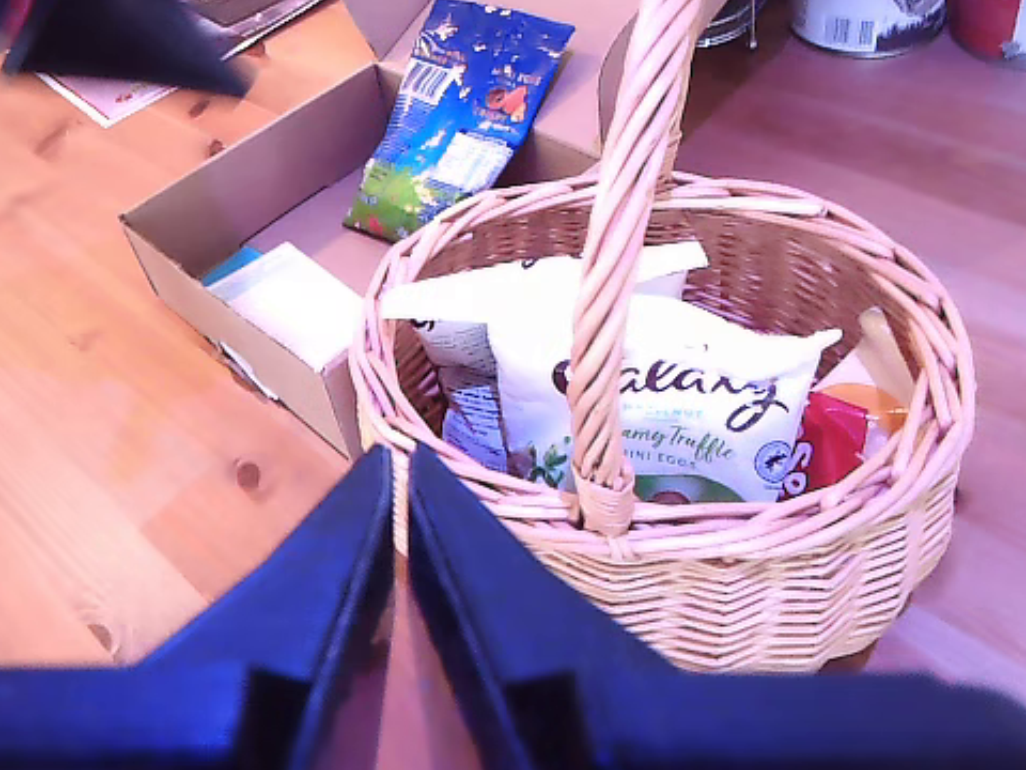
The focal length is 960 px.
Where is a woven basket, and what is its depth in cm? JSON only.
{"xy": [766, 587], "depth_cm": 29.4}
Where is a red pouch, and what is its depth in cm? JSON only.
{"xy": [828, 452], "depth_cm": 34.9}
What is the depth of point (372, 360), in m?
0.350
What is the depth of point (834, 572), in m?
0.296
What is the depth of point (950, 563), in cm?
37.6
